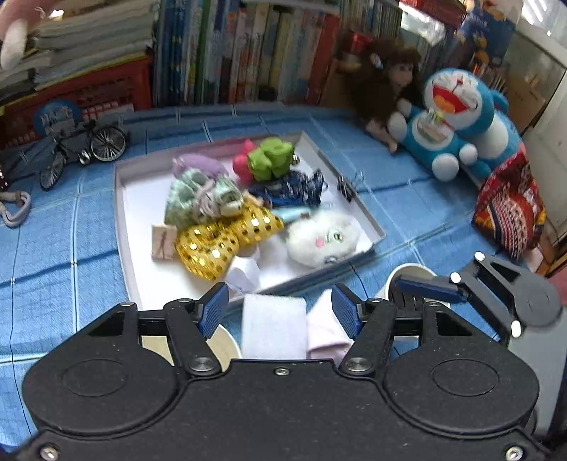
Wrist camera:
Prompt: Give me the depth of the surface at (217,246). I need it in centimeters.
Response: Approx. 24.5 centimeters

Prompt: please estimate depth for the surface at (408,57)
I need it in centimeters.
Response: Approx. 42.3 centimeters

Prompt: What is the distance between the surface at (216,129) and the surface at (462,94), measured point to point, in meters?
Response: Approx. 0.485 meters

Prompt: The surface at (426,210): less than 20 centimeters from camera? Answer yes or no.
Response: No

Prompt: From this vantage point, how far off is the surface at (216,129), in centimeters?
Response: Approx. 44.0 centimeters

